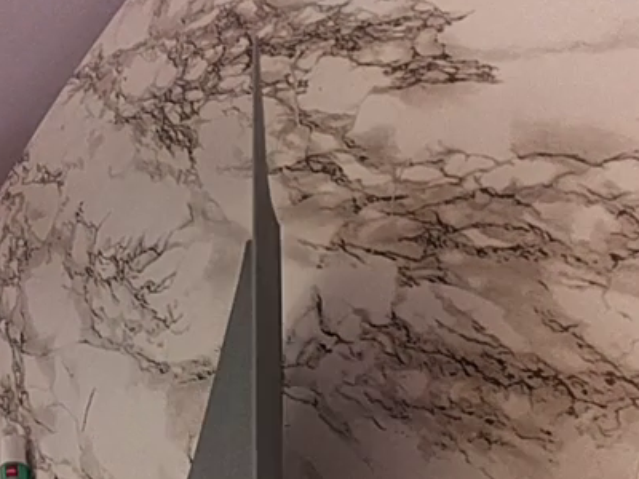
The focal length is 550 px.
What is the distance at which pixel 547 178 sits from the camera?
0.698 feet

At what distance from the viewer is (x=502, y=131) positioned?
23.5 cm

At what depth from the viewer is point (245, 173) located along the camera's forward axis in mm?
321

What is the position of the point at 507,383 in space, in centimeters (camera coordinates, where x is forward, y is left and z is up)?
(18.4, -6.8, -4.9)

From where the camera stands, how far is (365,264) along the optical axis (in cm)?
24.3

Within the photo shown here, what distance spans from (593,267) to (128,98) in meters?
0.419

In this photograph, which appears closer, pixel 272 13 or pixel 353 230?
pixel 353 230

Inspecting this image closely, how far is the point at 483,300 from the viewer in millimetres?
205

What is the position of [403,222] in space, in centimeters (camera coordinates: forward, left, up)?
(24.3, -3.7, 0.8)

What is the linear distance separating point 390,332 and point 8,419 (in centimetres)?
30.8

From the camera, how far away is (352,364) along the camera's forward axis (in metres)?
0.222

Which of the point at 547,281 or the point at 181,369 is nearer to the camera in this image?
the point at 547,281

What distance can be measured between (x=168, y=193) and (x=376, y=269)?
0.178 meters

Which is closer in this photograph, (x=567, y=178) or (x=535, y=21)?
(x=567, y=178)

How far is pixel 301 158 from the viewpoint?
0.981 feet

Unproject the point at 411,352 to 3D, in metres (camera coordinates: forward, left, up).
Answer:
(0.211, -0.036, -0.043)

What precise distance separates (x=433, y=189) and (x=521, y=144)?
4.4 centimetres

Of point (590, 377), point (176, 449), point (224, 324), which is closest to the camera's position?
point (590, 377)

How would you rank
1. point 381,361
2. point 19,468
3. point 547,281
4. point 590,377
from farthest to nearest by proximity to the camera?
point 19,468, point 381,361, point 547,281, point 590,377

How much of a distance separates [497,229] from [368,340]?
0.070 m

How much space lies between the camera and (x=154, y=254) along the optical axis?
0.335 meters

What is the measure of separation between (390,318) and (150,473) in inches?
5.72

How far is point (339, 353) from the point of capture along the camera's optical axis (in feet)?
0.748
